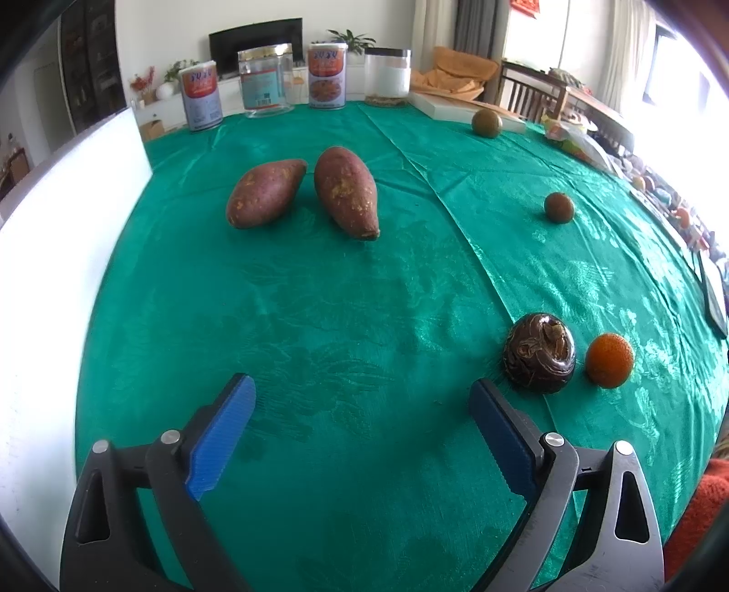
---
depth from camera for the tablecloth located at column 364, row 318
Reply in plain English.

Estimated at 141 mm.

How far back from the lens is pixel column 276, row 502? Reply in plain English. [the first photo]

I'd say 86 mm.

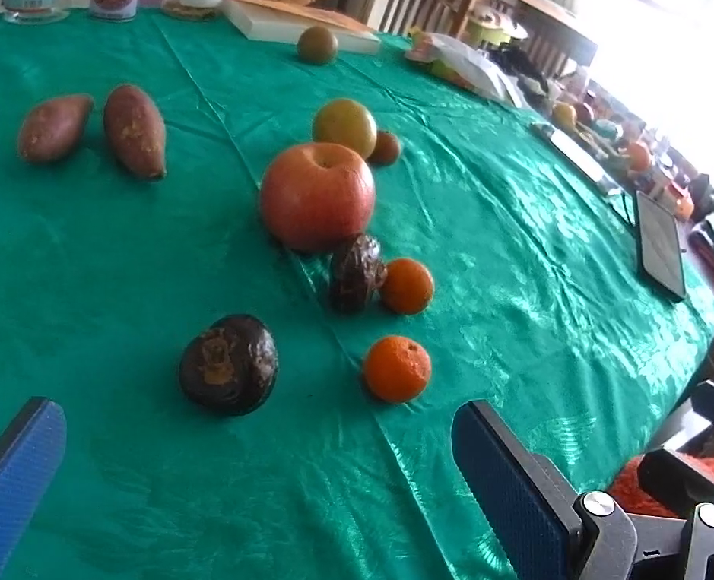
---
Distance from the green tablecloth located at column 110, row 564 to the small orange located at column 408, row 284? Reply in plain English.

~197 mm

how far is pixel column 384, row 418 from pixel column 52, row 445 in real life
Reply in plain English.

That's roughly 157 mm.

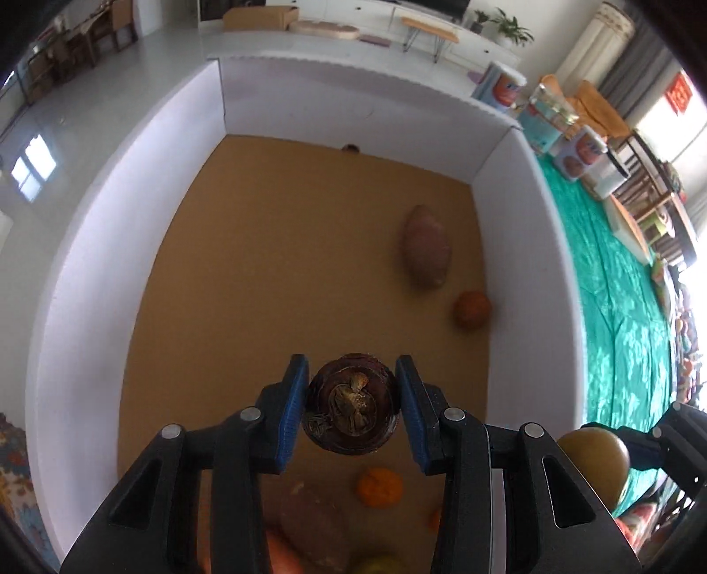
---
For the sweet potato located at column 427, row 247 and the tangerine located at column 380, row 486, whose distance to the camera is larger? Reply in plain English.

The sweet potato is the farther one.

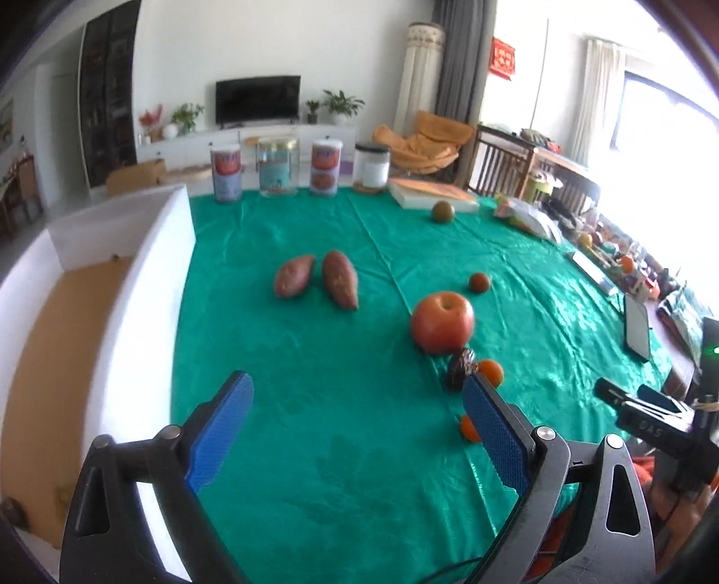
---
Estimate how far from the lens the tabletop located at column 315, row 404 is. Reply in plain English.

It's 229 mm away.

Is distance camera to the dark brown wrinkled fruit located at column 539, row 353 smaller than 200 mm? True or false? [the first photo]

True

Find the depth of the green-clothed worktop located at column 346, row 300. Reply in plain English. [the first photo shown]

The depth is 148 mm.

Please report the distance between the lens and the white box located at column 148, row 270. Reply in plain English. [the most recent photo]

I'd say 200 mm.

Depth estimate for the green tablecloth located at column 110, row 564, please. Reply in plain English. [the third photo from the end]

The depth is 130 mm.

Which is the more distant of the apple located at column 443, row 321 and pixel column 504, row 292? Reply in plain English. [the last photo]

Pixel column 504, row 292 is more distant.

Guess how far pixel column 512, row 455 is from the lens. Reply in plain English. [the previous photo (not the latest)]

It's roughly 64 mm from the lens.

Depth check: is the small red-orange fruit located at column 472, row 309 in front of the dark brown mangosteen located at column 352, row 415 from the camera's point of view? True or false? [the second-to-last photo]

False

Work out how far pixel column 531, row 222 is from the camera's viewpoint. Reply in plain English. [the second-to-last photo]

About 179 mm from the camera.

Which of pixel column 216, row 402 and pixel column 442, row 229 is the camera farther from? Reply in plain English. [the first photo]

Probably pixel column 442, row 229.

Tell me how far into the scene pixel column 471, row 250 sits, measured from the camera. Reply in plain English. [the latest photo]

It's about 470 mm away.

